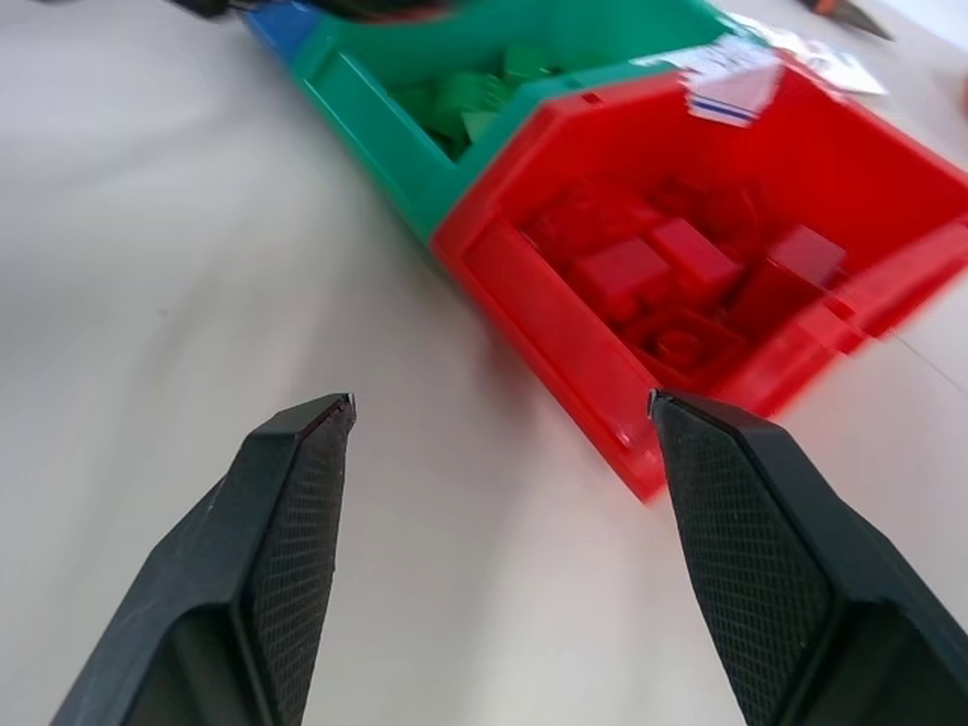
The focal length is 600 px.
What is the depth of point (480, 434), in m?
0.211
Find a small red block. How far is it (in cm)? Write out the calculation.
Pixel: (626, 273)
Opposite edges: (605, 250), (637, 303)
Apparent size = √((637 − 605)² + (303 − 250)²) = 62 px
Real size ≈ 2.2 cm
Depth = focal length × real size / apparent size = 600 × 2.2 / 62 = 21.3 cm
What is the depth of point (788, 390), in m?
0.163
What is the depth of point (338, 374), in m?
0.216
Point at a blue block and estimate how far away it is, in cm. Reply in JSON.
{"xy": [280, 34], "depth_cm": 26.9}
